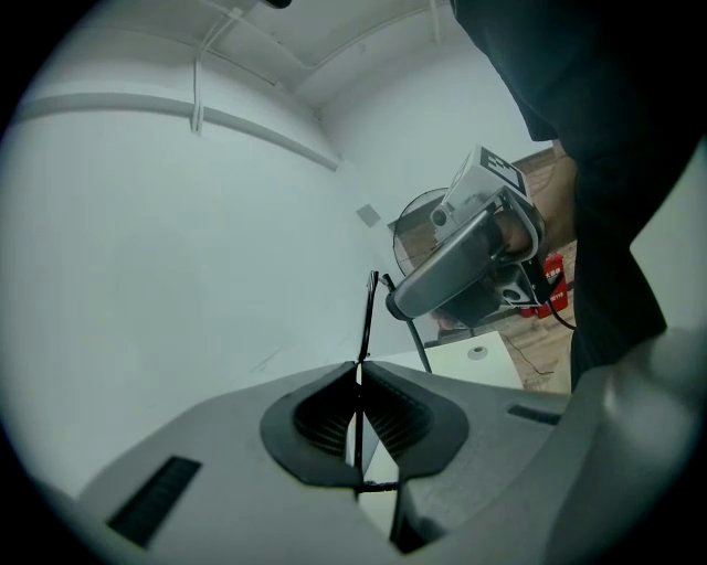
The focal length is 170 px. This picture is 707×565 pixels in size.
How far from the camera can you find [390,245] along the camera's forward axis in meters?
1.590

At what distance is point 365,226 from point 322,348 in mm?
1232

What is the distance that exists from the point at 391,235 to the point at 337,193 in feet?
2.145

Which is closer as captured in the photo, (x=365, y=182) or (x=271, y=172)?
(x=271, y=172)

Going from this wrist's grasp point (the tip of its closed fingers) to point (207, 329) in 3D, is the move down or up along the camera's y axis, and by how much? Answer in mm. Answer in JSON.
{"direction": "down", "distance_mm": 71}

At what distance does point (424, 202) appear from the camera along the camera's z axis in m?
1.417

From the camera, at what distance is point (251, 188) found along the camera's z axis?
59.6 cm

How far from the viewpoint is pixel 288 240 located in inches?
26.98

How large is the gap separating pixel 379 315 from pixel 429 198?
117.3cm

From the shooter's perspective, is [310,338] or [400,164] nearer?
[310,338]

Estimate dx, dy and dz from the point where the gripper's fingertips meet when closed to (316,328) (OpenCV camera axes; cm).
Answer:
(-15.9, 13.7, 52.4)

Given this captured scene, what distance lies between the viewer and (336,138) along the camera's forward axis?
1.543 meters

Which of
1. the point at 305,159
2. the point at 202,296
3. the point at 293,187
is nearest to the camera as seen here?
the point at 202,296

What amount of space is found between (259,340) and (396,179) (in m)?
1.686

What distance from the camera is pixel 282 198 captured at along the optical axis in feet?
2.431

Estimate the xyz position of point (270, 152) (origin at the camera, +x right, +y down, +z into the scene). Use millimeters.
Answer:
(-498, -751, 777)

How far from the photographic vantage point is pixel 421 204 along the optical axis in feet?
4.705

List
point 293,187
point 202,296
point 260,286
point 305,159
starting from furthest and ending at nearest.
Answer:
point 305,159 → point 293,187 → point 260,286 → point 202,296

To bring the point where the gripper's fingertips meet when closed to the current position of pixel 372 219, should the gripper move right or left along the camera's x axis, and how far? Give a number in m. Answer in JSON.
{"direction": "right", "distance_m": 0.166}

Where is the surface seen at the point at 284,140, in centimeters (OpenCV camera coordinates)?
(-47.1, -93.7, 87.4)

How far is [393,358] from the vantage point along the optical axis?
0.659 meters

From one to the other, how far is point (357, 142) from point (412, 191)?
81.8 cm

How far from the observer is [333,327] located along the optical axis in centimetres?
71.2

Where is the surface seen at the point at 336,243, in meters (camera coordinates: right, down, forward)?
(-0.113, -0.226, 1.002)

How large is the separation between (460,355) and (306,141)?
165.1 centimetres

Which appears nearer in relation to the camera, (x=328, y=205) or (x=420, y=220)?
(x=328, y=205)

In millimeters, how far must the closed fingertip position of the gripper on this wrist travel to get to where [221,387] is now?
441
